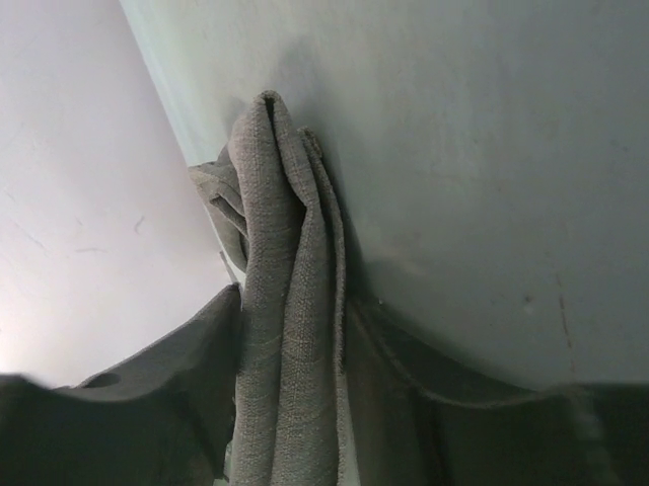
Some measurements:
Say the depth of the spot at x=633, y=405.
34 millimetres.

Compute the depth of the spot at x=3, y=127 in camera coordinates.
About 607 millimetres.

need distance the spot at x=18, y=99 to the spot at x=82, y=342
Best guess: 447 millimetres.

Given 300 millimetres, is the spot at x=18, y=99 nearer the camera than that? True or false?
false

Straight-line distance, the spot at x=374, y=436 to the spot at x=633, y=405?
I'd say 58 millimetres.

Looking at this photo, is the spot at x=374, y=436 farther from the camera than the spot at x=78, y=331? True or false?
false

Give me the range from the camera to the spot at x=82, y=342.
801 millimetres, roughly.

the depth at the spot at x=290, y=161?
The camera is 120 millimetres from the spot at x=290, y=161.

